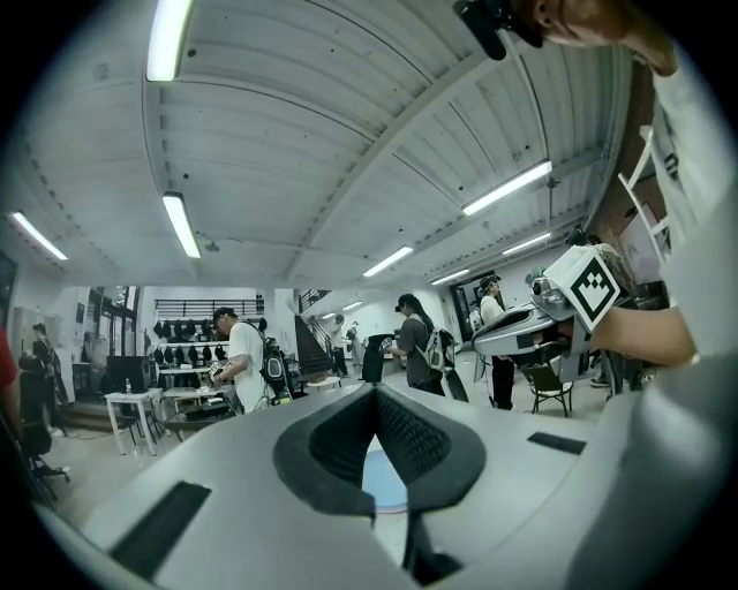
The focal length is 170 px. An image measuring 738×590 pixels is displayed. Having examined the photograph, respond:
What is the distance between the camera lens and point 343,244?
3055 millimetres

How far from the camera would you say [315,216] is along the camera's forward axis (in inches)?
86.66

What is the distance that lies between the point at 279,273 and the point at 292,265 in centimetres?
65.0

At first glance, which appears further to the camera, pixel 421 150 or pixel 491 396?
pixel 491 396

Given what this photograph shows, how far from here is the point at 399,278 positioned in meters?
4.97

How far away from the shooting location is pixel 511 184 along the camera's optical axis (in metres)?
1.44

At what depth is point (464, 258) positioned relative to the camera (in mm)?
4504

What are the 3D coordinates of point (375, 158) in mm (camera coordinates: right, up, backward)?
(35, 1284, -1346)

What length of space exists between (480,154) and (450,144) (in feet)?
1.45

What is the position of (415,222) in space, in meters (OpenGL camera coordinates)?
(0.733, 1.256, -2.720)

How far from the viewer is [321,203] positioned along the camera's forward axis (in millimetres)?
1993

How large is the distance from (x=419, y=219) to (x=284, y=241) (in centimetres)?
221.6

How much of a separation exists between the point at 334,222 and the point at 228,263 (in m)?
2.25

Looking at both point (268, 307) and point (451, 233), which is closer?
point (451, 233)

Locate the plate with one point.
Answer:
(381, 478)

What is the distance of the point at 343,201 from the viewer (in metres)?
1.81

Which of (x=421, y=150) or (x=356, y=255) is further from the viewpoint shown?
(x=356, y=255)

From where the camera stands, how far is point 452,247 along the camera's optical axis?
376.2 centimetres
